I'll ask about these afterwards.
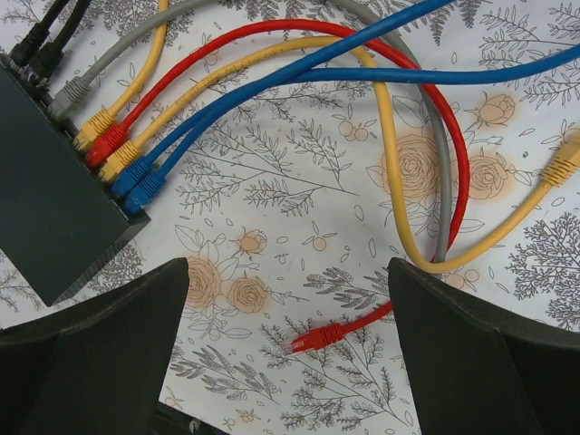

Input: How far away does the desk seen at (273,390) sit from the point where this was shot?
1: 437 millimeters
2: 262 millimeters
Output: 2: 262 millimeters
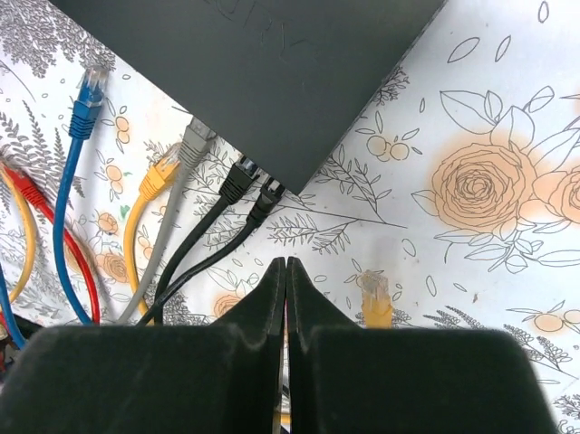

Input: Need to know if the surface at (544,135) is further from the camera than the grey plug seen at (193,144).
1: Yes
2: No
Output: 2: No
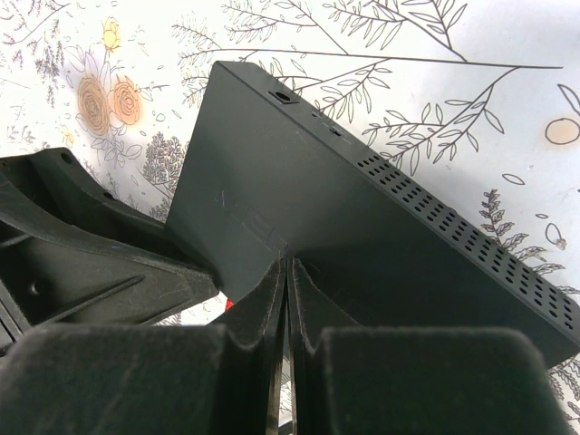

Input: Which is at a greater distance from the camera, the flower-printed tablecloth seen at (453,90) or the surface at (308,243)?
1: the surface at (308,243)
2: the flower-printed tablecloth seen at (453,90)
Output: 1: the surface at (308,243)
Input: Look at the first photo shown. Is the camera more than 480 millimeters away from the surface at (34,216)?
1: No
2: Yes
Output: 1: No
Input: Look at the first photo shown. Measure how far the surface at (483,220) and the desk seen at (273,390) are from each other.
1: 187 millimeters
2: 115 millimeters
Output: 1: 187 millimeters
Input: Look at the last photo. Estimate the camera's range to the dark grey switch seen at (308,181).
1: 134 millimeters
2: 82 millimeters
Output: 1: 134 millimeters
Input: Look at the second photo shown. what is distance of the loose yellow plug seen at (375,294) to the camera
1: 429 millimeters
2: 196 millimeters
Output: 2: 196 millimeters
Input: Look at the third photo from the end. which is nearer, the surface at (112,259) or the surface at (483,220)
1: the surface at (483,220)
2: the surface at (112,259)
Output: 1: the surface at (483,220)
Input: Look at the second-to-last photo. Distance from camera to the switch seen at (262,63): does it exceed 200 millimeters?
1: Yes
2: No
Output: 2: No
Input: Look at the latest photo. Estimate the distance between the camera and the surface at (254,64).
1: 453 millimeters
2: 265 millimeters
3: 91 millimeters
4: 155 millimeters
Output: 4: 155 millimeters
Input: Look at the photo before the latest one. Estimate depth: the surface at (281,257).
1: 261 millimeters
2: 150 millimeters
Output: 2: 150 millimeters
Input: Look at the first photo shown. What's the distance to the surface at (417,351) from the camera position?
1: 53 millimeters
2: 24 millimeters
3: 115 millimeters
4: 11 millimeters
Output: 3: 115 millimeters
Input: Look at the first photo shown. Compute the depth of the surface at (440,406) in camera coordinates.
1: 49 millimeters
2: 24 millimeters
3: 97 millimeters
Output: 3: 97 millimeters
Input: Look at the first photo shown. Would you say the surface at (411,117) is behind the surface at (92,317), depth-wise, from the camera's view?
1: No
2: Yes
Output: 2: Yes
